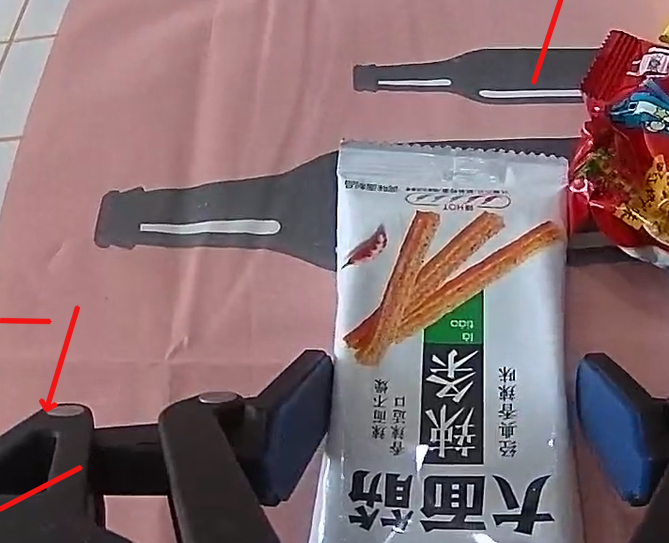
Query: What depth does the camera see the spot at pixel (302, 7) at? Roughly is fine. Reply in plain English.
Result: From where the picture was taken, the spot at pixel (302, 7) is about 244 millimeters away.
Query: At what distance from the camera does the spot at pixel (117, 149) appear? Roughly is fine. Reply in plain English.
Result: From the viewpoint of this photo, the spot at pixel (117, 149) is 219 millimeters away.
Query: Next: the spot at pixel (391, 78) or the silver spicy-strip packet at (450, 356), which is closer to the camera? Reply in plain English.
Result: In the depth comparison of the spot at pixel (391, 78) and the silver spicy-strip packet at (450, 356), the closer one is the silver spicy-strip packet at (450, 356).
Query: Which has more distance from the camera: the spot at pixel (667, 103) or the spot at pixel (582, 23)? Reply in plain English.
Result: Depth comparison of the spot at pixel (582, 23) and the spot at pixel (667, 103): the farther is the spot at pixel (582, 23).
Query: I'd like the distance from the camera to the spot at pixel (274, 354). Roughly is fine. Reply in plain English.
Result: From where the picture was taken, the spot at pixel (274, 354) is about 182 millimeters away.
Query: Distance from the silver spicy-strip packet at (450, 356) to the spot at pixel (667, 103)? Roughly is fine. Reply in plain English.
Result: The distance of the spot at pixel (667, 103) from the silver spicy-strip packet at (450, 356) is about 101 millimeters.
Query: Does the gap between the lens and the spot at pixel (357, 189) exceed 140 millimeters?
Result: Yes.
